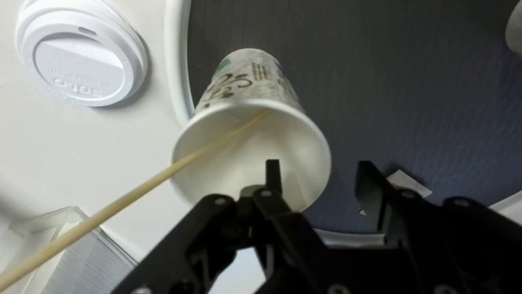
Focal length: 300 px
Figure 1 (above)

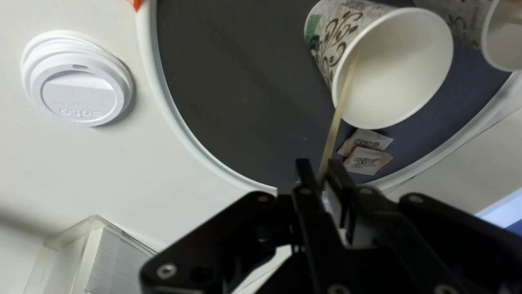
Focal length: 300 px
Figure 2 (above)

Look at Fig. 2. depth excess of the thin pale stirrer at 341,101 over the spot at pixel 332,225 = 10 cm
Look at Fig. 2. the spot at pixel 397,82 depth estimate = 23 cm
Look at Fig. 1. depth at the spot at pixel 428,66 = 25 cm
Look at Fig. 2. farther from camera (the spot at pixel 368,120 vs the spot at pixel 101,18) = the spot at pixel 101,18
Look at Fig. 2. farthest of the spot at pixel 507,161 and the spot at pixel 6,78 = the spot at pixel 507,161
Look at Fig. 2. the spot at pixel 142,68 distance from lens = 30 cm
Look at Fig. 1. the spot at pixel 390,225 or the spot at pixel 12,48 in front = the spot at pixel 390,225
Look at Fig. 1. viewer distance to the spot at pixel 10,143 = 30 cm
